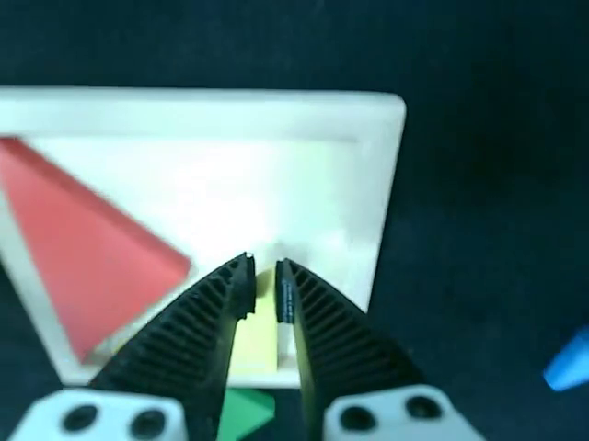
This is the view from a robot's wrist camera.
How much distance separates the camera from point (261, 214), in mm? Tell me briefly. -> 135 mm or so.
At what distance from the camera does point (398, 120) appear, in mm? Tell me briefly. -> Around 115 mm.
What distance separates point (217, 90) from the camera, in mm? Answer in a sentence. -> It's 115 mm away.
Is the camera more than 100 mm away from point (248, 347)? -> Yep
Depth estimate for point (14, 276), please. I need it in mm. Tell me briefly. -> Estimated at 143 mm.
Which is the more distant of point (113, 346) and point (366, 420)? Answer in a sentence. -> Point (113, 346) is deeper.
